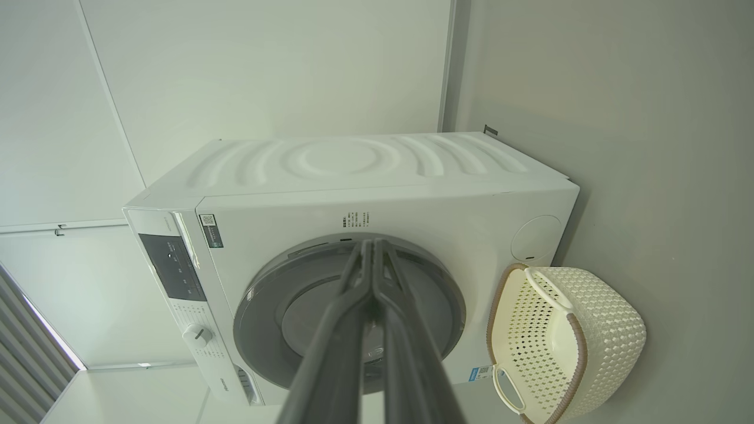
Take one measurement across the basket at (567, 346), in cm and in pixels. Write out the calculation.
Actual size ≈ 29.4 cm
Endpoints: (487, 340), (640, 352)
Size in the image = √((640 - 487)² + (352 - 340)²) = 153 px
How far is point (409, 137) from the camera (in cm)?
76.4
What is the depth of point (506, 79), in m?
0.787
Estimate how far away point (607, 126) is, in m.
0.491
